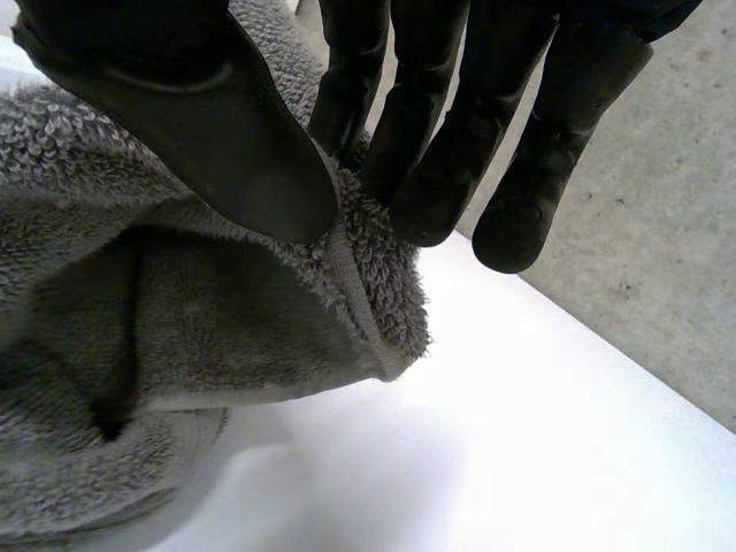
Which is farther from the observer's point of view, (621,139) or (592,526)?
(621,139)

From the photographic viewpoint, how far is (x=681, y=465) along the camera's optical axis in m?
0.48

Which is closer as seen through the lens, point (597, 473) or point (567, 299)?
point (597, 473)

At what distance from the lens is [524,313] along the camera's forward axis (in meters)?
0.61

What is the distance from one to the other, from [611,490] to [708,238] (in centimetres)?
34.2

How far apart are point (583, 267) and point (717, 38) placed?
309 millimetres

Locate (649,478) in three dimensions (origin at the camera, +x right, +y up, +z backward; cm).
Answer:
(28.3, -20.5, -44.4)

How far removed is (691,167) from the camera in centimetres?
55.6

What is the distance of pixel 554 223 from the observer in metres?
0.66

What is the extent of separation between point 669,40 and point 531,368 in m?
0.44

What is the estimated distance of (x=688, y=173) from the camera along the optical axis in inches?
22.01

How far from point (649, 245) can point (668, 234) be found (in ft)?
0.09

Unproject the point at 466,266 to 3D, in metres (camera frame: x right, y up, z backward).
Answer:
(0.144, 0.008, -0.640)

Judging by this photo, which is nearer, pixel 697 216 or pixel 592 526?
pixel 592 526

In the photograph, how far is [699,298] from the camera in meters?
0.57

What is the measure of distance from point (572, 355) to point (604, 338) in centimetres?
10.2

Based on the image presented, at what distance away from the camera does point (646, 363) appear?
609mm

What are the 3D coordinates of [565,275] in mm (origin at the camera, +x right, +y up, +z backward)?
(295, -5, -662)

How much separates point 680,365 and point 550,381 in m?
0.21

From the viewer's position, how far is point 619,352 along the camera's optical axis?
0.62 metres

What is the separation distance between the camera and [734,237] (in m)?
0.54
